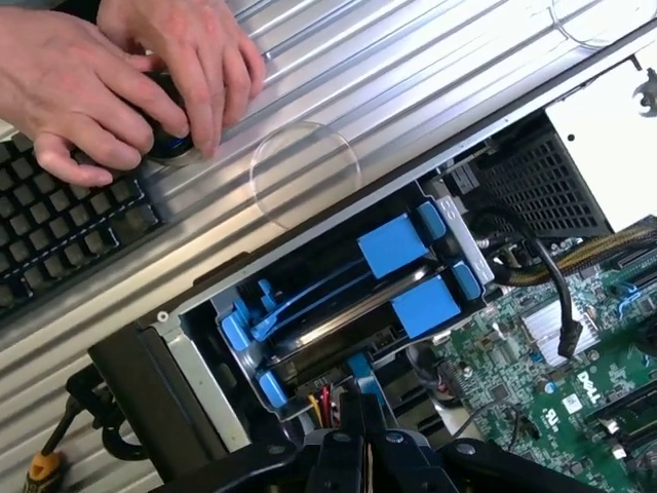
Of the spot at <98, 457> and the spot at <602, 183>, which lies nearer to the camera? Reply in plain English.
That's the spot at <602, 183>.
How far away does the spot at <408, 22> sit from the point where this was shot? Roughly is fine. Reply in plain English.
Roughly 35 centimetres.
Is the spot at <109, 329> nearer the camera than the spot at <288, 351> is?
No.
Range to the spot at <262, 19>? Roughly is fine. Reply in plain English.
35 centimetres or so.
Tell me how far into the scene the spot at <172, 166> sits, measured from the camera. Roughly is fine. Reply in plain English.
It's about 35 centimetres away.
